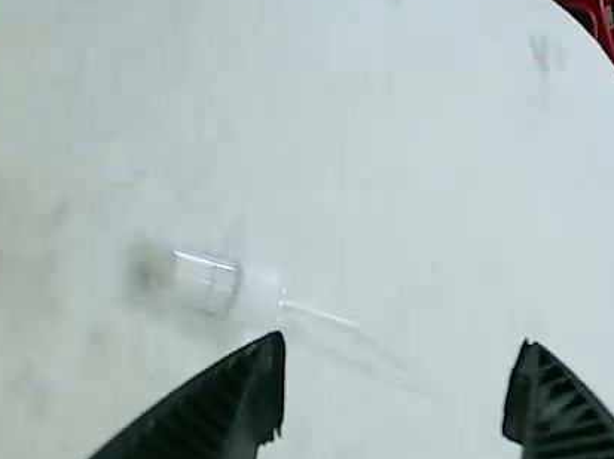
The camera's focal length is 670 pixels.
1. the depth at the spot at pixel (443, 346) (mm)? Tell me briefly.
The depth of the spot at pixel (443, 346) is 300 millimeters.
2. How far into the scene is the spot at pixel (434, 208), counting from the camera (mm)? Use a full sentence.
The camera sees the spot at pixel (434, 208) at a depth of 333 millimeters.
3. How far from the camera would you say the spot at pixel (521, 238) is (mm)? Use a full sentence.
The spot at pixel (521, 238) is at a depth of 367 millimeters.
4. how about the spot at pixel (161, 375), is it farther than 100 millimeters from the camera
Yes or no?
Yes.
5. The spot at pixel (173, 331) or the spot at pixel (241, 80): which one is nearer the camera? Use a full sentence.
Of the spot at pixel (173, 331) and the spot at pixel (241, 80), nearest the camera position is the spot at pixel (173, 331).
